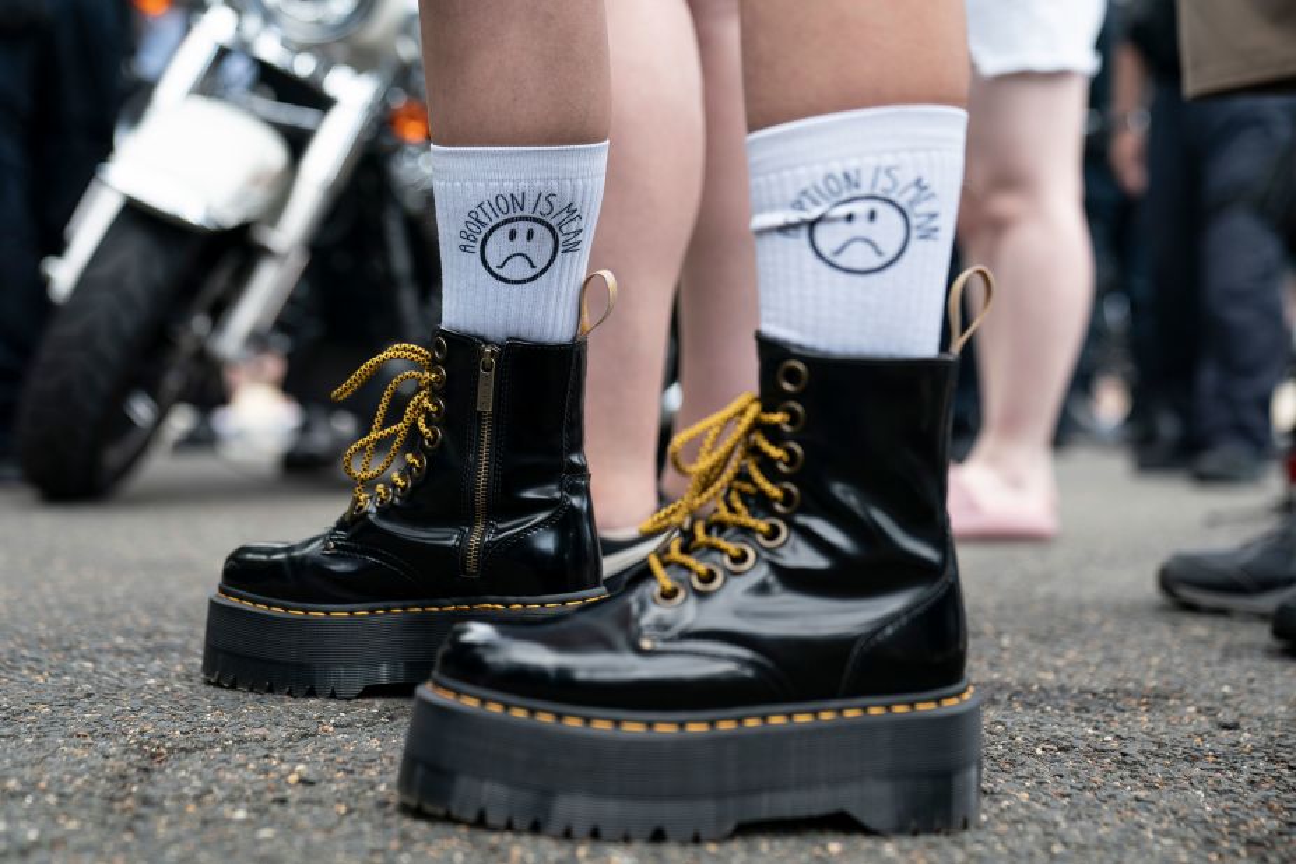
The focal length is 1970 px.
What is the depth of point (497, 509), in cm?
107.0
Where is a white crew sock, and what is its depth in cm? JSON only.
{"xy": [856, 228], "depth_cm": 93.8}
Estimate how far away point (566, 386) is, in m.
1.073
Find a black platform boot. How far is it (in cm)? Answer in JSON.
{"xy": [744, 641], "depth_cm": 91.4}
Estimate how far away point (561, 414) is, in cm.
107.3
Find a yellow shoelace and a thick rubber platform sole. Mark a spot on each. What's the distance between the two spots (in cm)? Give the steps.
Yellow shoelace: at (716, 487), depth ≈ 96.0 cm
Thick rubber platform sole: at (694, 764), depth ≈ 88.5 cm
Difference in the image plane ≈ 12.3 cm
Depth difference = 96.0 − 88.5 = 7.5 cm
Distance = √(difference in the image plane² + depth difference²) = √(12.3² + 7.5²) = 14.4 cm
